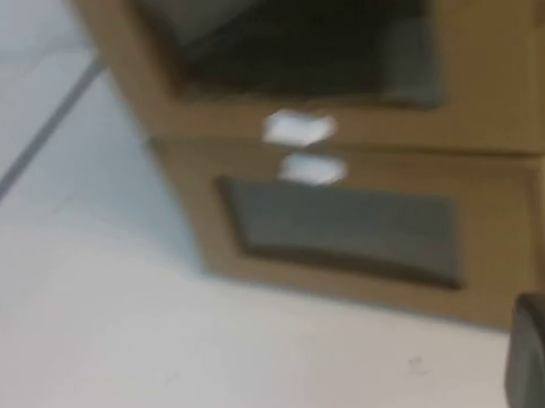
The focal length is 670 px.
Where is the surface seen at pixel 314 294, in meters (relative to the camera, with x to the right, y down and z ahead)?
(0.033, 0.071, 0.526)

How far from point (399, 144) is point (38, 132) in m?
0.676

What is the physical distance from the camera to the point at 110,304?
0.607m

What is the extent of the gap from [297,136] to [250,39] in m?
0.063

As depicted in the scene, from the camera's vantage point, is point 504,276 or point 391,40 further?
point 504,276

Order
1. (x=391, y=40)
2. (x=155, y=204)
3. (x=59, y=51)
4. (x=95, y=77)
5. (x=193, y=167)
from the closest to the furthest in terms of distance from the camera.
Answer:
1. (x=391, y=40)
2. (x=193, y=167)
3. (x=155, y=204)
4. (x=95, y=77)
5. (x=59, y=51)

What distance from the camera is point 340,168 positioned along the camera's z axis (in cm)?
41.5

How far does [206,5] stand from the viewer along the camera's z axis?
39.7 cm

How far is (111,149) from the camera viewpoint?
817mm

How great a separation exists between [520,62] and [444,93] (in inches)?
1.68

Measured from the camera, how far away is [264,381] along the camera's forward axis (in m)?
0.482

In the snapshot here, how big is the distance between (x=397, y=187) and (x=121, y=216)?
37.9 centimetres

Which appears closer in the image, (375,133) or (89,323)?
(375,133)

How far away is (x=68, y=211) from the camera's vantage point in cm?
75.0

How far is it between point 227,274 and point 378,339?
15.1cm

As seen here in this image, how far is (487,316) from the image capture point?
1.447ft

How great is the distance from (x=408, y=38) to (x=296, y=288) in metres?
0.251

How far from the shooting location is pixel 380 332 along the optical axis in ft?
1.563

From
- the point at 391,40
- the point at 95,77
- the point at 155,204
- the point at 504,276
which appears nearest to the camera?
the point at 391,40

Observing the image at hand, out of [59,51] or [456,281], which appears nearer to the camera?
[456,281]

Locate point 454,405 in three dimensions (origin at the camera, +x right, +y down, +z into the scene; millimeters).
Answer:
(113, 125, 415)

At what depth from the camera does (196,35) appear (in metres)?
0.419

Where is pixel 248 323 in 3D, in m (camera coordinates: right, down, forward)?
(-0.019, 0.094, 0.528)
